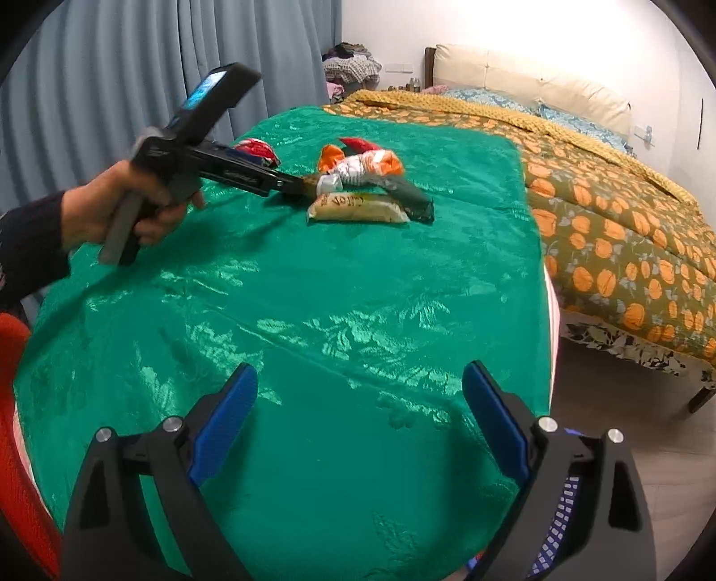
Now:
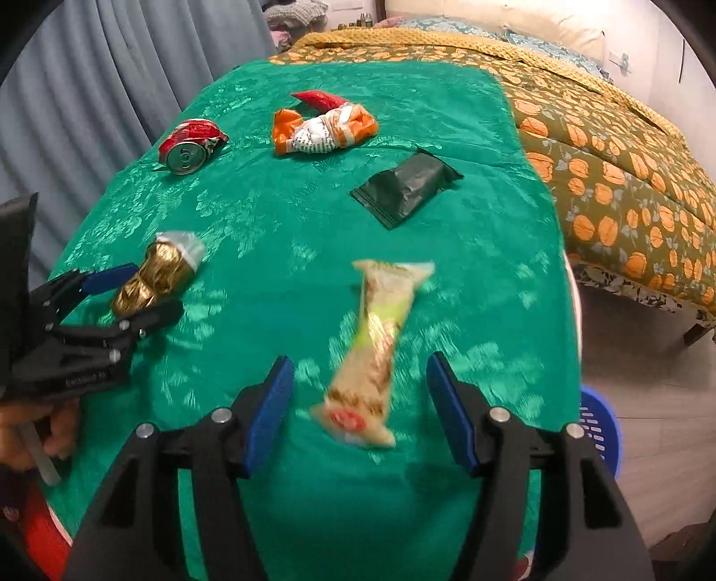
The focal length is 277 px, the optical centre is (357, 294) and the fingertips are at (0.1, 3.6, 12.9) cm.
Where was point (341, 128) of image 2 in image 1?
[374, 166]
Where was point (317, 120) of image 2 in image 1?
[356, 158]
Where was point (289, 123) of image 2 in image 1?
[333, 157]
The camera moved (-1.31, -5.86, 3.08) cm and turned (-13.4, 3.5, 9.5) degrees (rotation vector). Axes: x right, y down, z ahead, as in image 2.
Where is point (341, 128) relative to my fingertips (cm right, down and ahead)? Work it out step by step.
Same point in image 1: (374, 166)
Lens distortion: too large to triangulate
Depth ≈ 22.8 cm
Right of the camera ≈ -1.5 cm
Down from the camera ≈ -15.9 cm
Offset = (right, down, depth) - fingertips = (-1.5, -15.9, 22.8) - (0.1, 3.6, 12.9) = (-1.6, -19.5, 9.9) cm
Would closing now pinch that exact spot? no
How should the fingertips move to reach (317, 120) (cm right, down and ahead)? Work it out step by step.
Same point in image 1: (356, 158)
Lens distortion: too large to triangulate
Depth ≈ 23.2 cm
Right of the camera ≈ -3.9 cm
Down from the camera ≈ -17.3 cm
Offset = (right, down, depth) - fingertips = (-3.9, -17.3, 23.2) - (0.1, 3.6, 12.9) = (-4.0, -20.9, 10.3) cm
Would closing now pinch that exact spot? no
